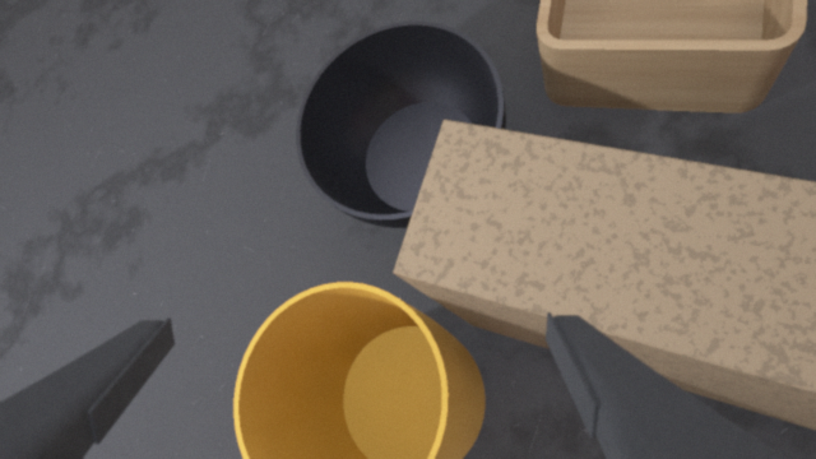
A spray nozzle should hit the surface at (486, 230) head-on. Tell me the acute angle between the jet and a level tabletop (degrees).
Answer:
90
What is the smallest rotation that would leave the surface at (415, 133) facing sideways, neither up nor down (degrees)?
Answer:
90
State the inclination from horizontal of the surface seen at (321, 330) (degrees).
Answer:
88
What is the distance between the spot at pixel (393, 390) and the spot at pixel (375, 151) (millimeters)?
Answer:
161
